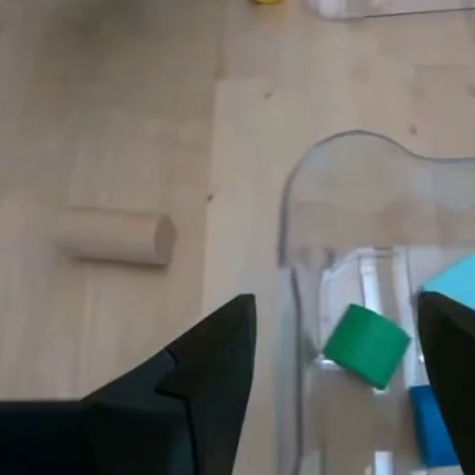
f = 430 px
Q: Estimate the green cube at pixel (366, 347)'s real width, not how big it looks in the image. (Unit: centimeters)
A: I'd estimate 3.6 cm.
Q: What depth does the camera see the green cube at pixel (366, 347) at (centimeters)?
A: Close to 21.2 cm.
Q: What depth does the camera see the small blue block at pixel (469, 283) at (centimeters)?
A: Looks like 22.2 cm.
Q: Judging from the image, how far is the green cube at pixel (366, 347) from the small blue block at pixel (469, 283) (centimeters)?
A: 6.4 cm
